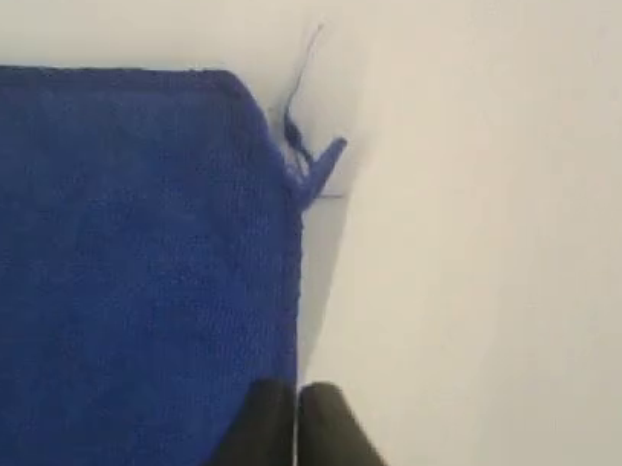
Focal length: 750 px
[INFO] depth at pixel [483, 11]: 20 cm
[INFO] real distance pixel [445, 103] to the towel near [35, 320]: 12 cm
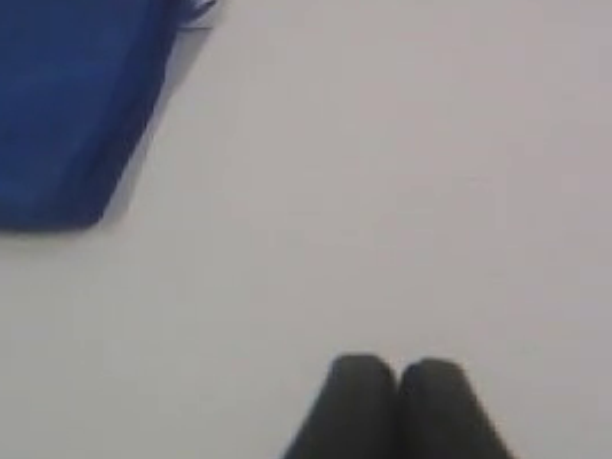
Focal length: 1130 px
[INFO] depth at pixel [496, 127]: 42 cm
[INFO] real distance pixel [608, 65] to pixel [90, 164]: 21 cm
